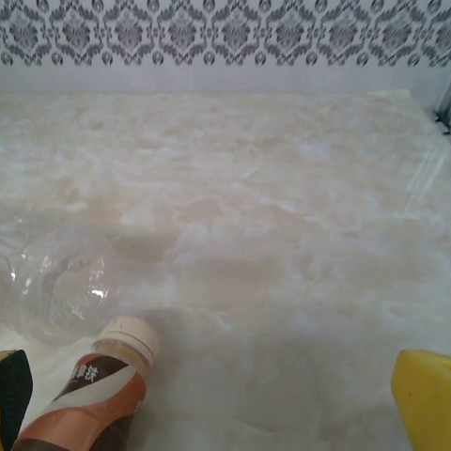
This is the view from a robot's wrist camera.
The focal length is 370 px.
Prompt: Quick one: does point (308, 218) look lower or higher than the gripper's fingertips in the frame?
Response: In the frame, point (308, 218) appears higher than the gripper's fingertips.

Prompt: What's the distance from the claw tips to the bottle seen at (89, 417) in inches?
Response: Around 3.5in, I'd say.

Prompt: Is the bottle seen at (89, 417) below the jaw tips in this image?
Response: Yes.

